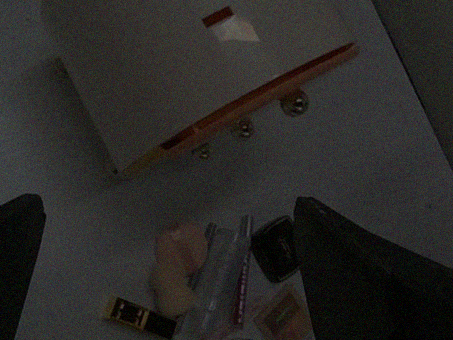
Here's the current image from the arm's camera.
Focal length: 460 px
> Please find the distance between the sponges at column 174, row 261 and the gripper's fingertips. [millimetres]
362
